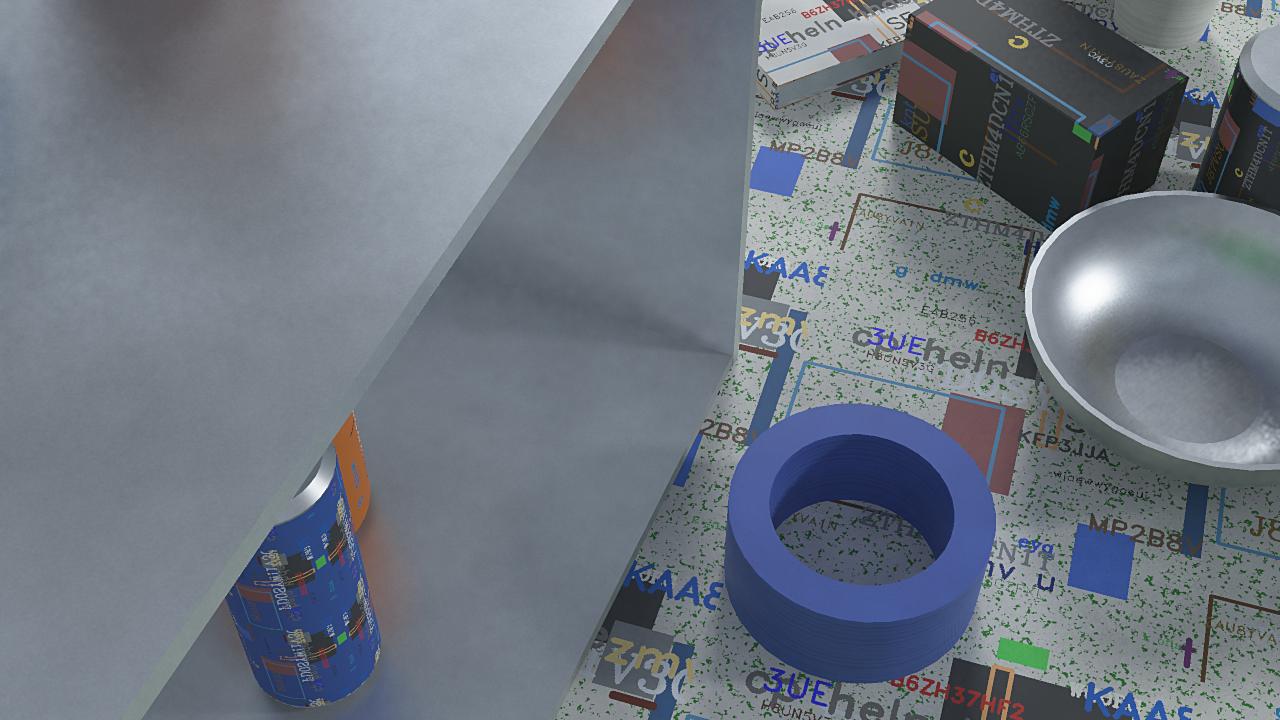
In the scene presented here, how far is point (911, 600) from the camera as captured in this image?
63.3cm

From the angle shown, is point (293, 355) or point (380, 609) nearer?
point (293, 355)

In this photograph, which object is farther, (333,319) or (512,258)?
(512,258)

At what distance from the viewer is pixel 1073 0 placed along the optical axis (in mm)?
959

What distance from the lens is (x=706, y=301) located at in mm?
748

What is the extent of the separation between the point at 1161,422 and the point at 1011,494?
0.274ft

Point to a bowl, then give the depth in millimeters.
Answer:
[1166,332], 782 millimeters

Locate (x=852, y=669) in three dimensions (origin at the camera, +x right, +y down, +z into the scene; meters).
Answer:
(0.086, 0.126, 0.655)

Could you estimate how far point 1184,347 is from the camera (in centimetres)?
77.6

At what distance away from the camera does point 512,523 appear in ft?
2.32

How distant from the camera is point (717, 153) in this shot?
677mm

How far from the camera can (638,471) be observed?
2.378 ft

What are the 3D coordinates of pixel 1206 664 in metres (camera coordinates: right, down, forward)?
(0.235, 0.126, 0.669)

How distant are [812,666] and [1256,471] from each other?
202 mm

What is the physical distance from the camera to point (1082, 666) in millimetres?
668

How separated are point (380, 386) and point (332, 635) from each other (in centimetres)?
17.2

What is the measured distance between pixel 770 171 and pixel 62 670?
59.2cm
